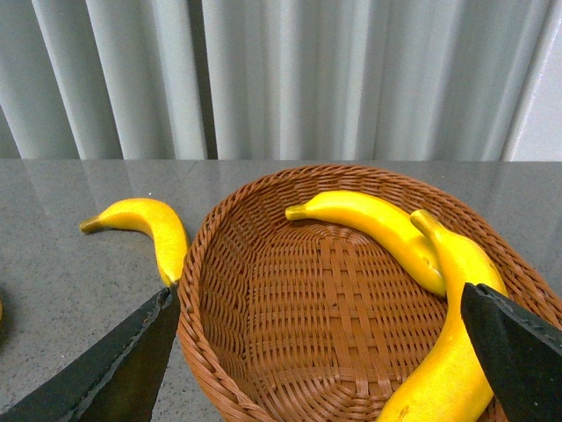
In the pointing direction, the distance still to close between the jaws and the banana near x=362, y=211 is 247 mm.
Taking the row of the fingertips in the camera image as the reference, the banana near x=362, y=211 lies above it.
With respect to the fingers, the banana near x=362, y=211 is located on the right.
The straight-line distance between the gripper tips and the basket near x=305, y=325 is 190 mm.
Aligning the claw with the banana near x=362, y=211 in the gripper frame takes 76 mm right and 112 mm down.
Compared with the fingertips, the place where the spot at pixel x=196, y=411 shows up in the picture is lower.
